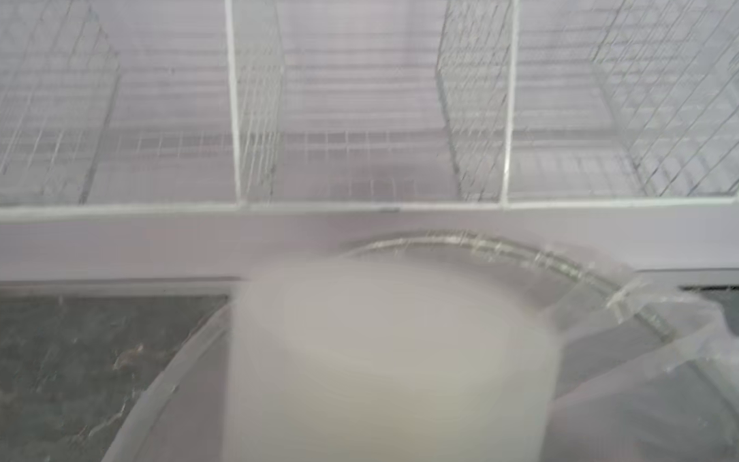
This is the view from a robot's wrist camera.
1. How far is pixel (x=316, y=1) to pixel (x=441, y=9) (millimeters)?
85 mm
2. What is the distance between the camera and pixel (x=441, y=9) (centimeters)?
32.1 cm
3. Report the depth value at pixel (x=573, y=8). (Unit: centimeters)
32.4 cm
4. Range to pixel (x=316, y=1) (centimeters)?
31.1 cm
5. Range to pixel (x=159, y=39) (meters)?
0.325 m
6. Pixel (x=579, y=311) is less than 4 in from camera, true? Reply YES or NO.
NO
